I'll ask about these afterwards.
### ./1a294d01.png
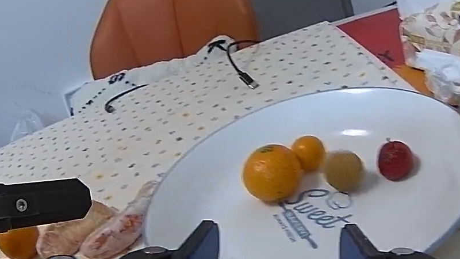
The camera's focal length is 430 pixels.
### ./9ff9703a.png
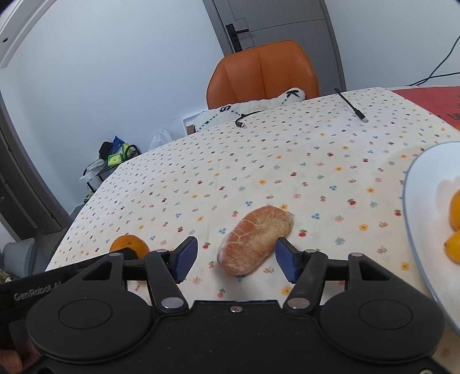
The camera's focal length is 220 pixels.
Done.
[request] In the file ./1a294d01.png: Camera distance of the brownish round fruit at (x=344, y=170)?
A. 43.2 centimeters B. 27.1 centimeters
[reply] B
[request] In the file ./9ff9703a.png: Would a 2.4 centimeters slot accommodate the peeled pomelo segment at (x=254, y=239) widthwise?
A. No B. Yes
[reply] A
